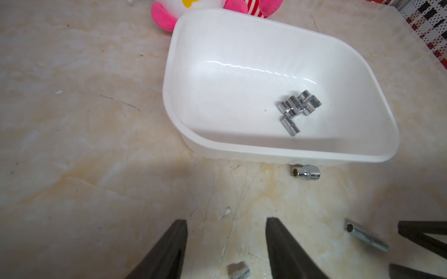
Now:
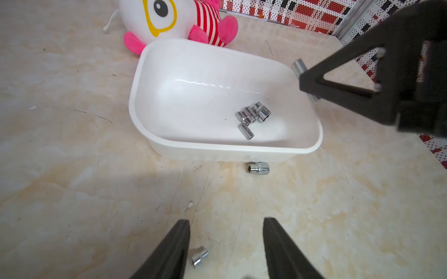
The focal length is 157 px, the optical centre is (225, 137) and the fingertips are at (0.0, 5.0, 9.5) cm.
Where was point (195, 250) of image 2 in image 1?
[235, 267]
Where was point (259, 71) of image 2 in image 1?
[310, 50]
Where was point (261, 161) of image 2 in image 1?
[309, 164]
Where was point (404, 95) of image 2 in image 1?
out of view
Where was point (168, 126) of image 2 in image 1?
[201, 117]
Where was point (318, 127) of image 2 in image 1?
[392, 129]
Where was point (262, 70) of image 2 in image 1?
[314, 49]
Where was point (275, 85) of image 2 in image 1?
[328, 69]
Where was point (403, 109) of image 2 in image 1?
out of view
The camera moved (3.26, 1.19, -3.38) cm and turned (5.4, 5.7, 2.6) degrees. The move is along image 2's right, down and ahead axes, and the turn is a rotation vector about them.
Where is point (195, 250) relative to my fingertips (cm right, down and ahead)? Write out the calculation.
In image 1: (235, 267)
Lens distortion: small
Without the rotation = (235, 267) rotated by (-5.4, -5.7, -2.6) degrees = (226, 293)
Parallax in y = 293 − 250 = 43 px
Pixels from centre = 293 − 137 = 156 px
Depth = (focal length × move down − pixels from centre × move ahead) / parallax = (157 × 1.19 − 156 × (-3.38)) / 43 = (186.83 − (-527.28)) / 43 = 714.11 / 43 = 16.6 cm
Right of the camera ≈ -3.2 cm
Down from the camera ≈ 11.2 cm
Offset = (right, down, depth) − fingertips = (-3.2, 11.2, 16.6) − (0.0, 5.0, 9.5) = (-3.2, 6.2, 7.1) cm
Between the fingers? no
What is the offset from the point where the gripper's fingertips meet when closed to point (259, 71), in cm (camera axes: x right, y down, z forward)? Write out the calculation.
In image 1: (310, 50)
Lens distortion: small
Without the rotation = (310, 50) rotated by (-5.4, -5.7, -2.6) degrees = (284, 69)
Parallax in x = 284 − 259 = 25 px
Pixels from centre = 284 − 225 = 59 px
Depth = (focal length × move right − pixels from centre × move ahead) / parallax = (157 × 3.26 − 59 × (-3.38)) / 25 = (511.82 − (-199.42)) / 25 = 711.24 / 25 = 28.4 cm
Right of the camera ≈ 6.1 cm
Down from the camera ≈ -11.3 cm
Offset = (right, down, depth) − fingertips = (6.1, -11.3, 28.4) − (0.0, 5.0, 9.5) = (6.1, -16.3, 18.9) cm
Between the fingers? no
